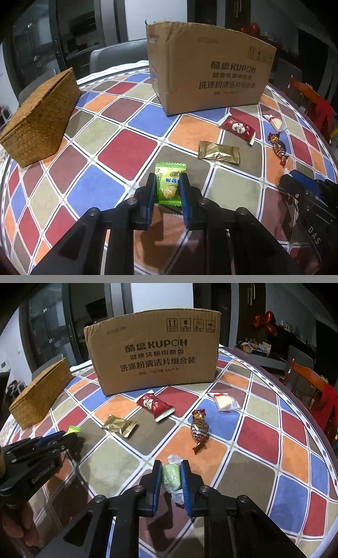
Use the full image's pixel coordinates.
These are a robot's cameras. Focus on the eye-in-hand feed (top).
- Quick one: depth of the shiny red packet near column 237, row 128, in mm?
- 177 mm
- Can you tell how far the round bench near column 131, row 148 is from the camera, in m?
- 0.177 m
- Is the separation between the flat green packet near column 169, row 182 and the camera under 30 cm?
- yes
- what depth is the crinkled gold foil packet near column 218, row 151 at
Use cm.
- 15.7 cm
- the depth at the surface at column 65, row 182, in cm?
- 13.9 cm
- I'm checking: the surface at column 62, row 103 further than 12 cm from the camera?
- yes
